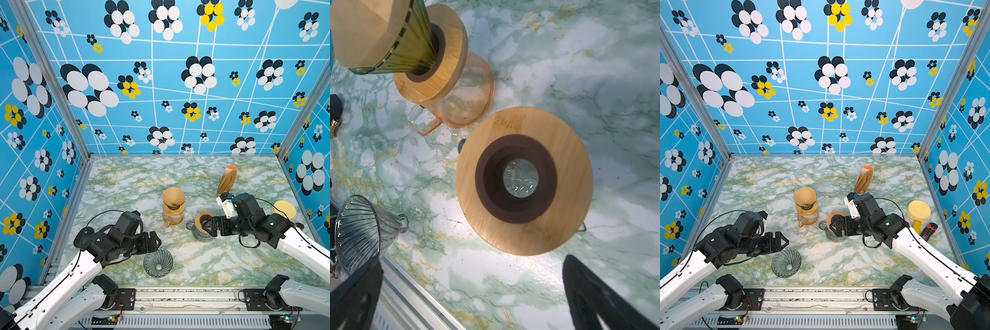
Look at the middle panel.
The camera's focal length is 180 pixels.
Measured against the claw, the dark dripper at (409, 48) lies left.
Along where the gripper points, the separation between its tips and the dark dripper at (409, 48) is 11 centimeters.
